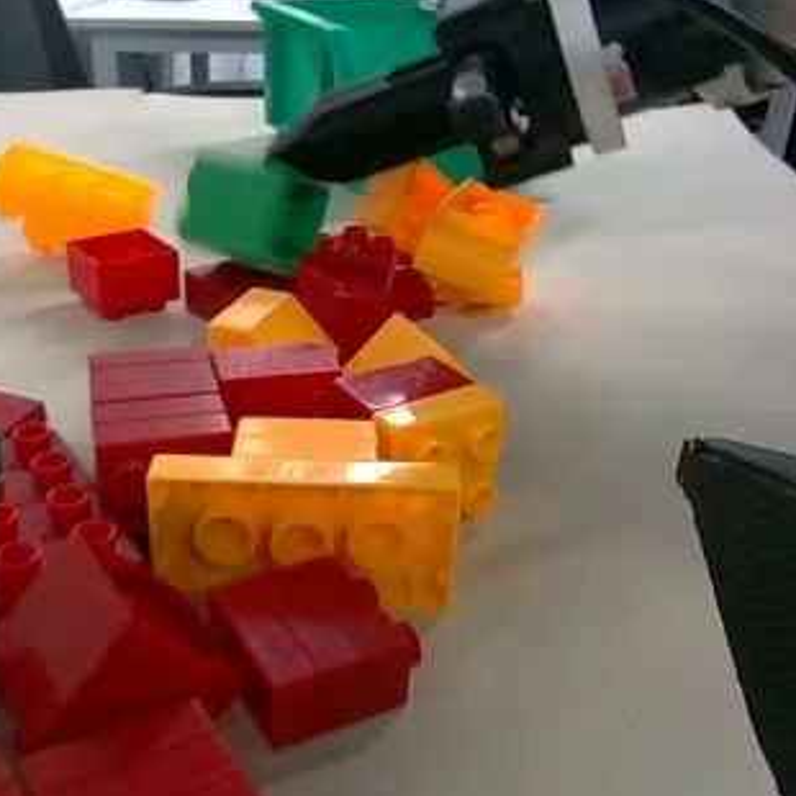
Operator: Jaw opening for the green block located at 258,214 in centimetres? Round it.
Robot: 4
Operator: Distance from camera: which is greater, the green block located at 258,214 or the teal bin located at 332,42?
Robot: teal bin
